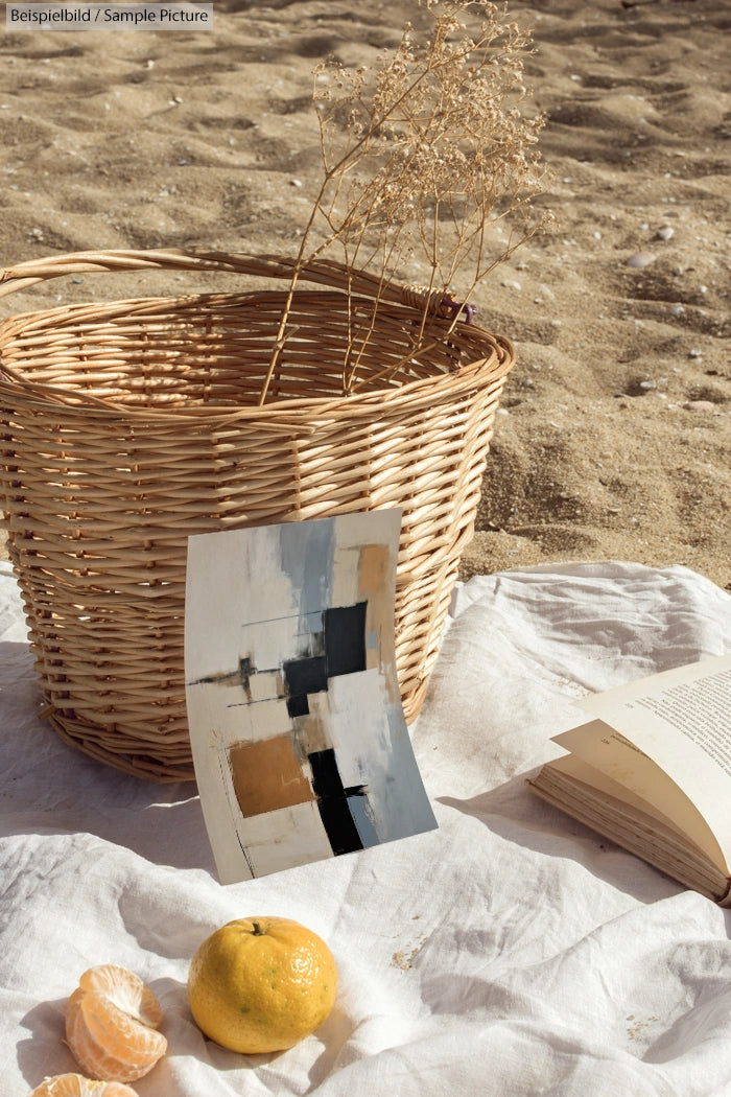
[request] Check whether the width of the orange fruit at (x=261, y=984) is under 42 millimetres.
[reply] no
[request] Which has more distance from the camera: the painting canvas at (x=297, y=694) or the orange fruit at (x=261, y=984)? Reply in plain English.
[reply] Comparing how far the orange fruit at (x=261, y=984) and the painting canvas at (x=297, y=694) are from the camera, the farther is the painting canvas.
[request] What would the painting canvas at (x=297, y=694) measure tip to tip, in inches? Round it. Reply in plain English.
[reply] The true length of the painting canvas at (x=297, y=694), not its pixel size, is 7 inches.
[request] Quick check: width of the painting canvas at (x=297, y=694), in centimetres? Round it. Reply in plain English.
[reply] The breadth of the painting canvas at (x=297, y=694) is about 10 centimetres.
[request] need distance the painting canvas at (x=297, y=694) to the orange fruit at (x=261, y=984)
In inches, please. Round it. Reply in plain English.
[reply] The actual distance between the painting canvas at (x=297, y=694) and the orange fruit at (x=261, y=984) is close to 7 inches.
